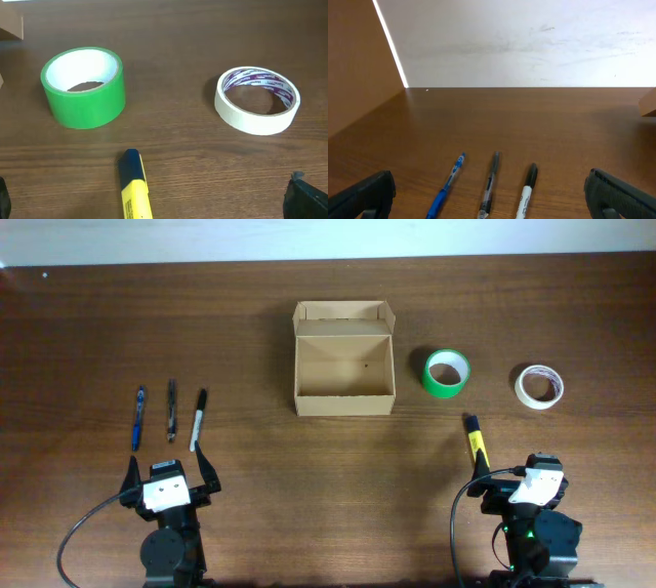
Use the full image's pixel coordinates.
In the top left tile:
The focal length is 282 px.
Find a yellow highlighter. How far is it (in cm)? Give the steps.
Location: (136, 202)
Endpoints: (122, 201), (148, 196)
Apparent size = sqrt((148 - 122)^2 + (201 - 196)^2) = 26 px
Real size ≈ 2.2 cm
Depth = focal length * real size / apparent size = 282 * 2.2 / 26 = 23.9 cm
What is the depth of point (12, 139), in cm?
30.1
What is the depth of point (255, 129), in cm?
29.6
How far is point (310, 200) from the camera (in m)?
0.080
